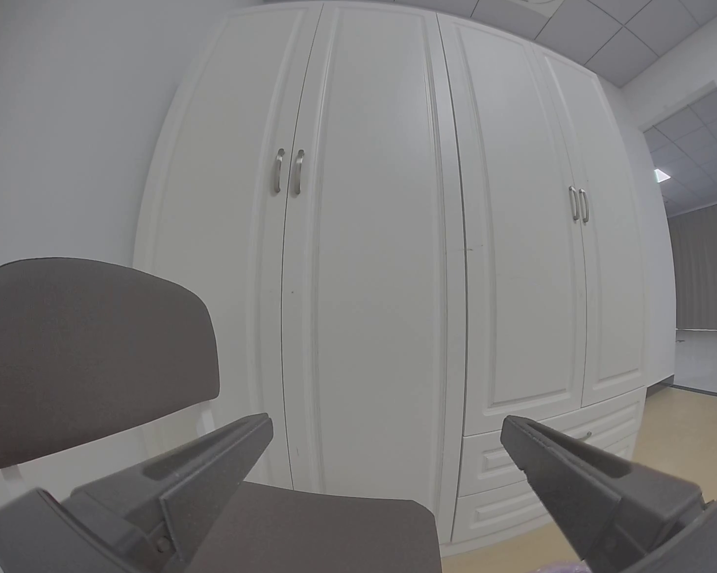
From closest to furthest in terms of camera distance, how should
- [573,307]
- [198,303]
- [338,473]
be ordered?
[198,303] < [338,473] < [573,307]

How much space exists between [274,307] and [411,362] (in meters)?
0.310

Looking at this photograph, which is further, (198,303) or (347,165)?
(347,165)

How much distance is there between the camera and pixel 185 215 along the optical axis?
0.524 m

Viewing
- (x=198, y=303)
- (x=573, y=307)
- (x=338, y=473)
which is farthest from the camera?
(x=573, y=307)

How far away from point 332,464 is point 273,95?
903mm

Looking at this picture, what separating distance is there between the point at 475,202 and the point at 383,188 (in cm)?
22.5

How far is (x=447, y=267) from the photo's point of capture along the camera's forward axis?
53.6 cm

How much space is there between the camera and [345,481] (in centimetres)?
49.3

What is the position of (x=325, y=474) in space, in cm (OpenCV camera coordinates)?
(-8.4, 42.6, 49.3)

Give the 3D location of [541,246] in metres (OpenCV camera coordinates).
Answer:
(0.468, -0.108, 0.550)

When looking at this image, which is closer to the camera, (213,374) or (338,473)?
(213,374)

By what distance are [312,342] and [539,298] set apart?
55.6cm

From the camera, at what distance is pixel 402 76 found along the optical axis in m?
0.572

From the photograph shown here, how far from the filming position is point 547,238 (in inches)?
21.78

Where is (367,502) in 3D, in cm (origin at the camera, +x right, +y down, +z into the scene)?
(0.6, 34.2, 32.5)

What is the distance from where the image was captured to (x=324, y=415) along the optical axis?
1.655ft

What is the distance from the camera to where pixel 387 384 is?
513 mm

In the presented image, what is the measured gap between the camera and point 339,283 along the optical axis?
525 millimetres

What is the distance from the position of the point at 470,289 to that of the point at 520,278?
0.473ft

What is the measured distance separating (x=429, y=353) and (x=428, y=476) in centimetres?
31.2

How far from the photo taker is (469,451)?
50.4 cm
